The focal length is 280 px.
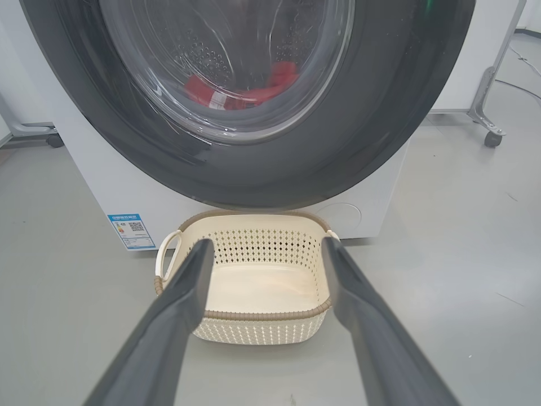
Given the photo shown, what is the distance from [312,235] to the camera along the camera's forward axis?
1.724 feet

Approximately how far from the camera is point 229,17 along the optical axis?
0.41 m

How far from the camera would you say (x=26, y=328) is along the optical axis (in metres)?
0.49

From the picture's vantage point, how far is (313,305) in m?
0.51

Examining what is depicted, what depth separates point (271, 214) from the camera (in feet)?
1.73

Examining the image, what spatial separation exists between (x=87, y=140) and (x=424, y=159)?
0.96 m

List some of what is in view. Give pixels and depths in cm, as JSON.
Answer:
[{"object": "small blue sticker", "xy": [132, 231], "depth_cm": 56.6}, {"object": "clothes", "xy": [263, 95], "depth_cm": 44.7}, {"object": "washing machine", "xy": [100, 185], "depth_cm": 49.4}]

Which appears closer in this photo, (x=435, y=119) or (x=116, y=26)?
(x=116, y=26)

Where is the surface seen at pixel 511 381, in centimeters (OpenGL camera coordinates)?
(38.7, -28.6, -41.5)

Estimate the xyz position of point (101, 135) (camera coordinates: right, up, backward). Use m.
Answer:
(-0.250, 0.099, -0.403)

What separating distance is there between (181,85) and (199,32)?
0.267 feet

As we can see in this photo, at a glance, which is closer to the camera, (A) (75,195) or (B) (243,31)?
(B) (243,31)

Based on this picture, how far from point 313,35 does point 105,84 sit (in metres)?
0.29

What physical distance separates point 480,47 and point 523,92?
2.694ft

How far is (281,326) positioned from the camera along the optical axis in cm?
37.3

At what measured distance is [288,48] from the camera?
1.375 ft

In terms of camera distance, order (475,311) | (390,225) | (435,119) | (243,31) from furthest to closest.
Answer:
(435,119) → (390,225) → (475,311) → (243,31)

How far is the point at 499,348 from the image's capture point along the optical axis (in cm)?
45.7
